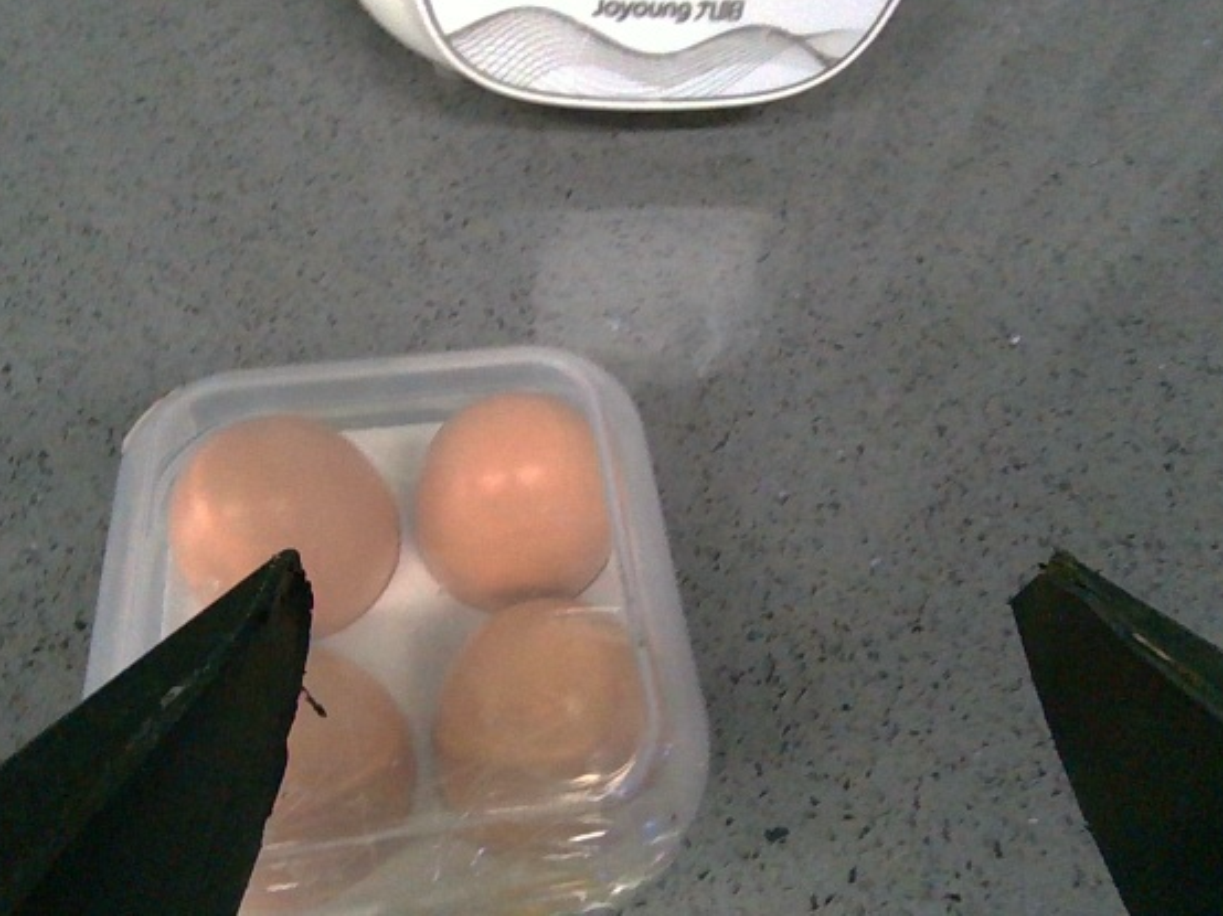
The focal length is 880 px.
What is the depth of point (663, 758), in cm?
14.7
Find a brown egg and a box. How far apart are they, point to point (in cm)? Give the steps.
Brown egg: at (272, 484), depth ≈ 15.7 cm
Box: at (435, 866), depth ≈ 14.7 cm
Gap across the image ≈ 7.0 cm
Depth gap = 15.7 − 14.7 = 1.0 cm
Straight-line distance = √(gap across the image² + depth gap²) = √(7.0² + 1.0²) = 7.1 cm
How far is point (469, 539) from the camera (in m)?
0.163
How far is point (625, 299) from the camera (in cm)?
27.1
